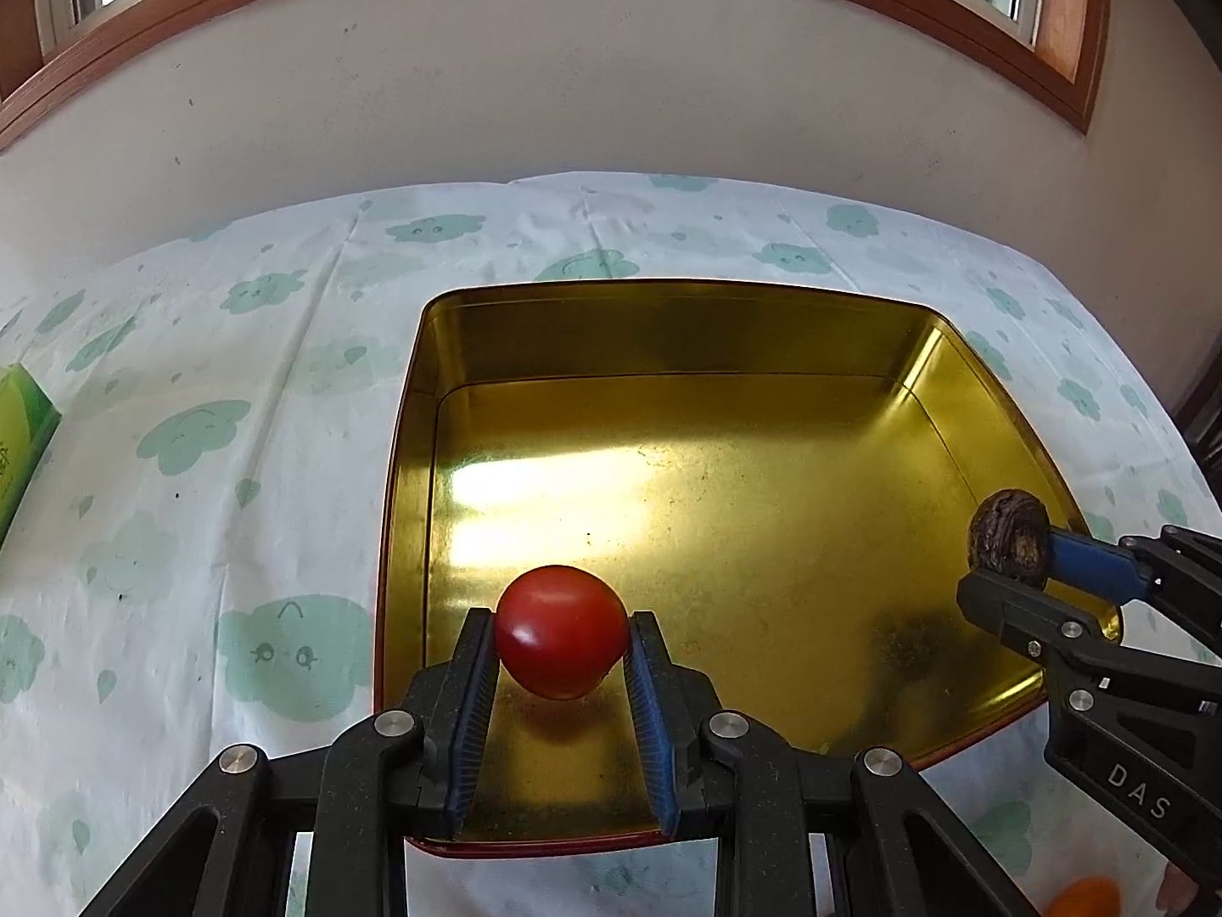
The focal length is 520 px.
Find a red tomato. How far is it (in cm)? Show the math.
Pixel: (557, 621)
Edges: (507, 587), (607, 671)
Size in the image = sqrt((607 - 507)**2 + (671 - 587)**2) = 131 px
Physical size ~ 2.9 cm
Depth = focal length * physical size / size in the image = 520 * 2.9 / 131 = 11.5 cm
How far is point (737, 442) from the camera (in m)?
0.20
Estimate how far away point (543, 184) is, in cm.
35.5
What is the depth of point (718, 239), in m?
0.32
